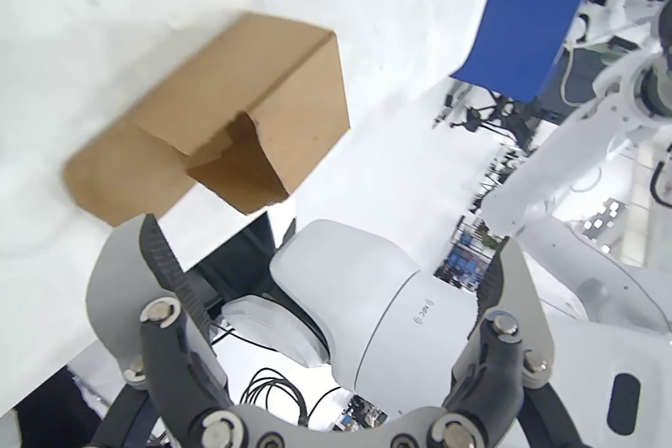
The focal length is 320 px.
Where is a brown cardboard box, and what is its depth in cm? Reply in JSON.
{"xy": [249, 116], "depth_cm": 17.0}
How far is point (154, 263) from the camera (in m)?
0.088
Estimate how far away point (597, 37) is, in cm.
181.0
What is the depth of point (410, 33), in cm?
42.3
